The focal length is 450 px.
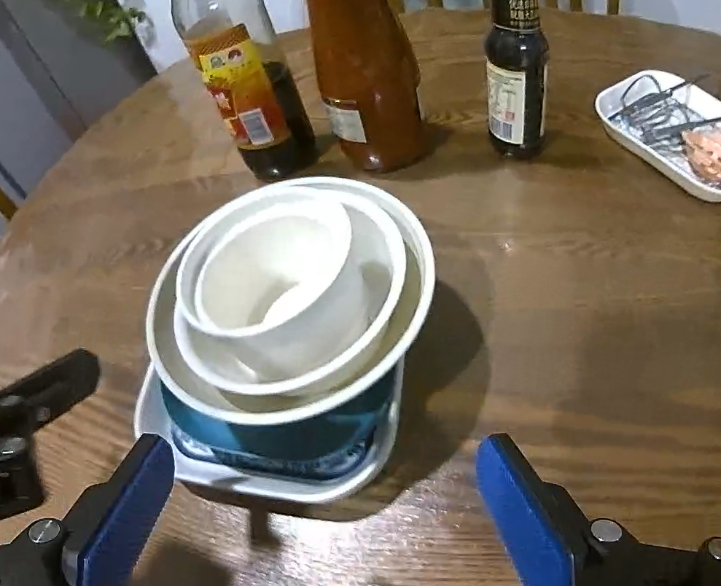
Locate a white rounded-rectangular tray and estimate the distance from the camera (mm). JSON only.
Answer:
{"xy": [214, 475], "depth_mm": 212}

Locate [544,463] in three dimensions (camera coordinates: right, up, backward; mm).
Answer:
(93, -83, -200)

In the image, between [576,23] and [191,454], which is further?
[576,23]

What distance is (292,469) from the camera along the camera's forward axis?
0.21 m

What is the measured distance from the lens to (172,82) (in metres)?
0.57

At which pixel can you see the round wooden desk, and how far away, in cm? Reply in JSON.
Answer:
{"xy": [586, 329], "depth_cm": 23.5}

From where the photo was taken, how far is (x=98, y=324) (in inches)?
12.42

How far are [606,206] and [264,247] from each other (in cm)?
23.5

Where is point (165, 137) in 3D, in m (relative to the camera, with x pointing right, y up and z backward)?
(-0.222, 0.184, -0.466)

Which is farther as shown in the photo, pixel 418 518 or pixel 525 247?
pixel 525 247

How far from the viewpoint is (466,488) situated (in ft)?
0.66

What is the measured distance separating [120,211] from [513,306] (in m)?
0.37

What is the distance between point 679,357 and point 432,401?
151 mm

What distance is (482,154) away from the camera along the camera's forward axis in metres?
0.34

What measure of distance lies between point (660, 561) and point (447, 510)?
0.475 feet

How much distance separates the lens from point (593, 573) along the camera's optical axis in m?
0.06

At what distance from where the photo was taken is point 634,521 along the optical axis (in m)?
0.17

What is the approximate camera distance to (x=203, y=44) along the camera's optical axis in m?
0.26

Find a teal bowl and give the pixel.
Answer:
(287, 431)

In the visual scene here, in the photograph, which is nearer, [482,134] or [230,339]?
[230,339]
